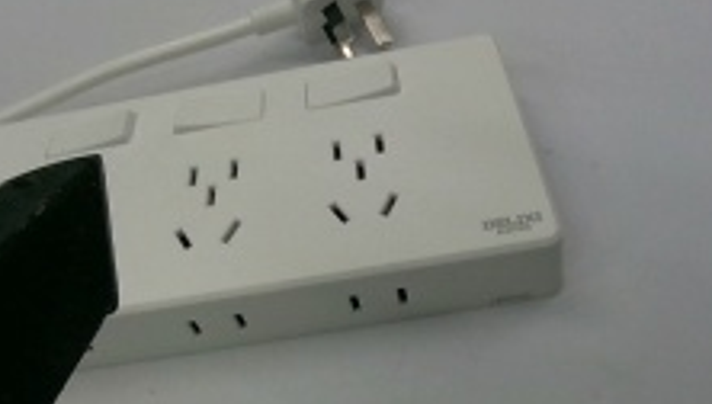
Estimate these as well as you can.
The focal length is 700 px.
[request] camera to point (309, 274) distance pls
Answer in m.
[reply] It's about 0.181 m away.
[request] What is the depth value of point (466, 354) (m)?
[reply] 0.185 m.
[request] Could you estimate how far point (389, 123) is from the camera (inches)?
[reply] It's roughly 8.2 in from the lens.
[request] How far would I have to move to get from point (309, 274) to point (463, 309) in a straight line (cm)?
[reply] Somewhere around 4.4 cm.
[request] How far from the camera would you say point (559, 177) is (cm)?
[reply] 21.4 cm, roughly.
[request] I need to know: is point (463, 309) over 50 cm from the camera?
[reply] No
